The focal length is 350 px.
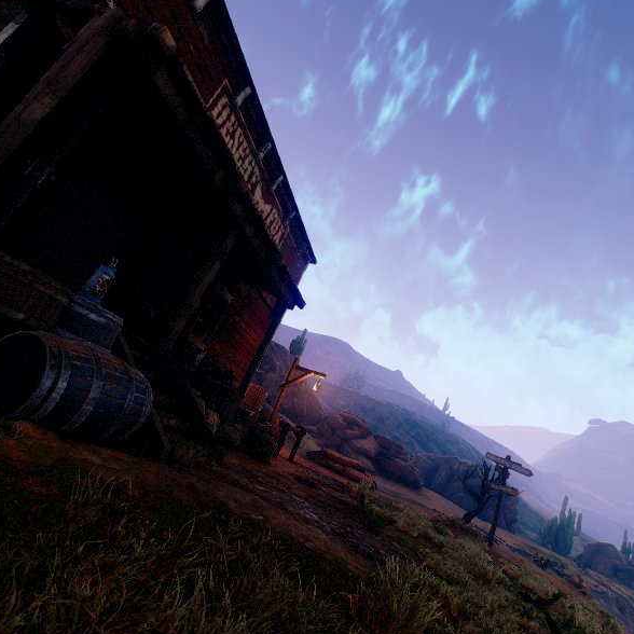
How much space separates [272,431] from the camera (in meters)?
6.81

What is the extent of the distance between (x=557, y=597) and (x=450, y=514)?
66.0 feet

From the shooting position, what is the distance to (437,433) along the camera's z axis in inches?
2417

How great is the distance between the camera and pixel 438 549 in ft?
22.1

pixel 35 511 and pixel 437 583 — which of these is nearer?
pixel 35 511

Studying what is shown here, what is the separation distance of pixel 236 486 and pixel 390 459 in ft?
84.4

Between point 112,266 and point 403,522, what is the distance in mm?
7112

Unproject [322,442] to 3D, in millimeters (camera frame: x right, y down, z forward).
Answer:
(437, 9574, 26276)

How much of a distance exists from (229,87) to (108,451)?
785 cm

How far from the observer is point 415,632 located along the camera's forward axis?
166 cm

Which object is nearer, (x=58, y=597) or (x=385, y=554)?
(x=58, y=597)

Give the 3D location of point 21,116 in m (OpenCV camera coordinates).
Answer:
(-2.54, -1.72, 2.95)

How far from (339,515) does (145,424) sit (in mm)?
3129

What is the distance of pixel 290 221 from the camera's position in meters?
11.7

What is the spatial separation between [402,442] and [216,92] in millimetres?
58834

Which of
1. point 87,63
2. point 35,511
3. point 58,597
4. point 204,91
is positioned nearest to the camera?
point 58,597

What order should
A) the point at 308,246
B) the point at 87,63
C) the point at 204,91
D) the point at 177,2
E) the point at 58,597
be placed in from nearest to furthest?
1. the point at 58,597
2. the point at 87,63
3. the point at 177,2
4. the point at 204,91
5. the point at 308,246

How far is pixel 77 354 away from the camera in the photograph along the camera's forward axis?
7.62 feet

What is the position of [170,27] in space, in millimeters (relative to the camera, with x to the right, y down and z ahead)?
(-2498, -4945, 5903)

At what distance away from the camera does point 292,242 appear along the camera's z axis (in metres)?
12.3

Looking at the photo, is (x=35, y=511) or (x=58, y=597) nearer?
(x=58, y=597)

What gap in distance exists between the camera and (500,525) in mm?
34787

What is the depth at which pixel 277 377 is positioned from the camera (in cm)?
2988
